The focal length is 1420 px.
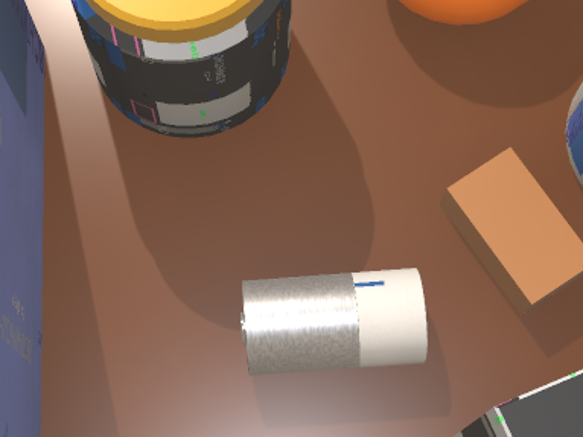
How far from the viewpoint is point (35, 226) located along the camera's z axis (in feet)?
1.647

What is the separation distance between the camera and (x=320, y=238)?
1.708 ft

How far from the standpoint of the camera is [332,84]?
0.535 metres

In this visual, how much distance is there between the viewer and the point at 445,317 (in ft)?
1.687

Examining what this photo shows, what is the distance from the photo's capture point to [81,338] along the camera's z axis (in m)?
0.510

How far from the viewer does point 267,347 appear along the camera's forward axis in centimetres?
48.0

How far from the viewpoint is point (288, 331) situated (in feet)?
1.573
